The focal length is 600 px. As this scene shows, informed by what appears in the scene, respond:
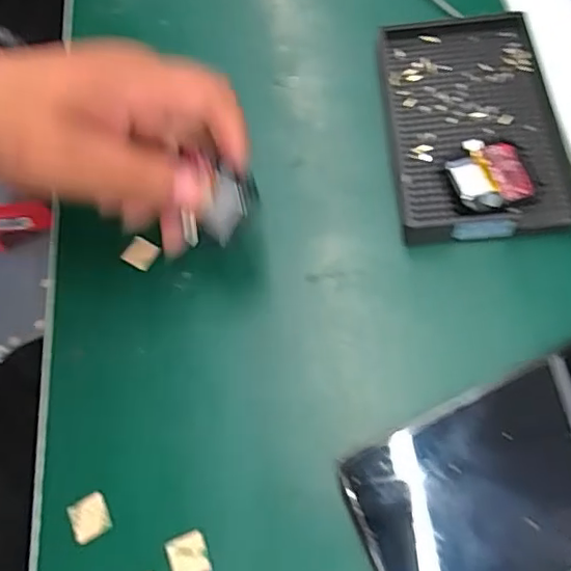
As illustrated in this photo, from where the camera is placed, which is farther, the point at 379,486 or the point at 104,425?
the point at 104,425

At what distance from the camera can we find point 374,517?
10.63 inches

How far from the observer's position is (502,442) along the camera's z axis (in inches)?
10.70

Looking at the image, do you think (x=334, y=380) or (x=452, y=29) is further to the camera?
(x=452, y=29)

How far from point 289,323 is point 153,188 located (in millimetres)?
98

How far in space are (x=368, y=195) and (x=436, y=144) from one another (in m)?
0.05

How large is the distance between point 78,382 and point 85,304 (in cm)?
4.0

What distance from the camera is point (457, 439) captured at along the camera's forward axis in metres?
0.27

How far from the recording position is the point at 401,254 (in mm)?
318

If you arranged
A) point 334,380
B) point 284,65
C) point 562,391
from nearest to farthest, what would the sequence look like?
point 562,391
point 334,380
point 284,65

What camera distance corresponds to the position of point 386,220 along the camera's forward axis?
0.33m

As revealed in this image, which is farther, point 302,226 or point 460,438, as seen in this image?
point 302,226

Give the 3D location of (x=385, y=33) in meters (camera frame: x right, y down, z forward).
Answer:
(0.062, -0.155, 0.348)

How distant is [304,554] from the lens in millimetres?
280

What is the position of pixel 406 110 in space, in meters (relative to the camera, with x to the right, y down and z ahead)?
(0.070, -0.102, 0.334)

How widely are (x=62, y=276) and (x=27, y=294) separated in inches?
36.44

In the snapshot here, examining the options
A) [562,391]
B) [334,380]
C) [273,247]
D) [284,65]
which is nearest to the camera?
[562,391]

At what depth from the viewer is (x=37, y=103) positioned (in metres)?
0.24

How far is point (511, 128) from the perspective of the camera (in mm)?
320

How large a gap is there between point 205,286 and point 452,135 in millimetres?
160

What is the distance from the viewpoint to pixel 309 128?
1.168 feet

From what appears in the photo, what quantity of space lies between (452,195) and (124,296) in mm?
183

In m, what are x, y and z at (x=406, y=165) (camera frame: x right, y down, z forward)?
(0.066, -0.067, 0.321)
